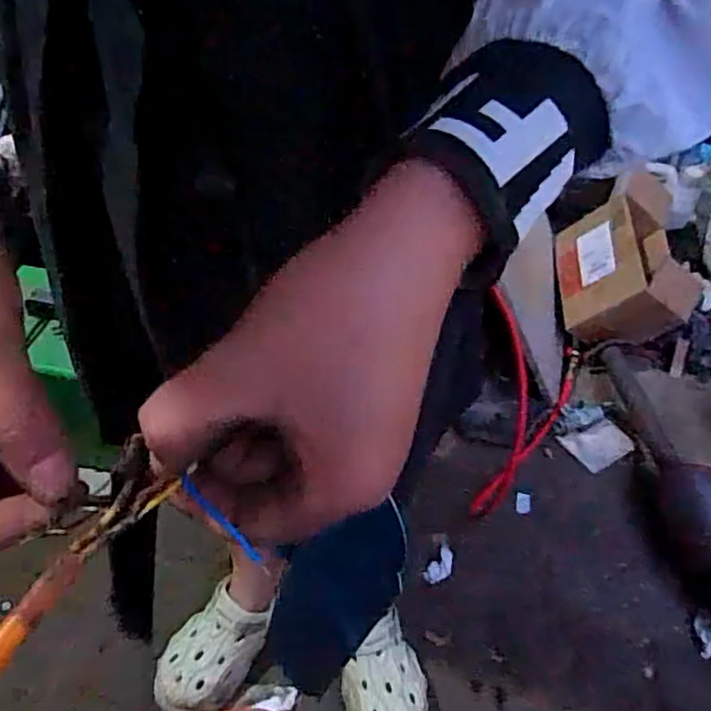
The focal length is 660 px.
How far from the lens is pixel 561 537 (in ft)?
3.75

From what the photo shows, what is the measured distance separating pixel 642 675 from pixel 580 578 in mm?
170

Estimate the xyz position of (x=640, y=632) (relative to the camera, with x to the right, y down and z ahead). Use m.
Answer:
(0.450, 0.437, 1.012)

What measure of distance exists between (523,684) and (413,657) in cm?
21.0

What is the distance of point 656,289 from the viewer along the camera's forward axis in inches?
48.68

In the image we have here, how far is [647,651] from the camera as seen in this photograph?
39.01 inches

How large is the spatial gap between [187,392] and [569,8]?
165 millimetres

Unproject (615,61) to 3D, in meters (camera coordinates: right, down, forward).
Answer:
(0.079, -0.089, 0.201)

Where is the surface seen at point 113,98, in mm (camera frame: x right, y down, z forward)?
(-156, -167, 445)

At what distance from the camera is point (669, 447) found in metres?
1.20

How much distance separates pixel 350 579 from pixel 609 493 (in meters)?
0.53

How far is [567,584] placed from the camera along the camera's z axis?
1085 millimetres

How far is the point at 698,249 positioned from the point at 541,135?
4.981 ft

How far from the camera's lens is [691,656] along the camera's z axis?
981 mm

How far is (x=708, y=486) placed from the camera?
112.8 cm

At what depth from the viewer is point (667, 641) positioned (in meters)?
1.00

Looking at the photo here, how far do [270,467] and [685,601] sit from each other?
1045 millimetres

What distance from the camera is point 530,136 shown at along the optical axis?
0.20 m
